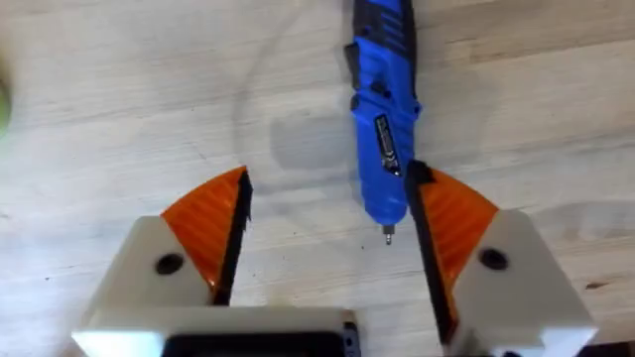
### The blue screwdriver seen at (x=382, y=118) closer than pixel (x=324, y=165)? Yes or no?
yes

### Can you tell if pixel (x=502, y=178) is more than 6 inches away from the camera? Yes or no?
yes

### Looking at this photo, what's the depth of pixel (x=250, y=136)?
32.7 centimetres

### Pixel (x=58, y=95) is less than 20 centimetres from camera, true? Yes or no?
no

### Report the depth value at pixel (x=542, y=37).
30.8 centimetres

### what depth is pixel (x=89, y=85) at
31.7 centimetres

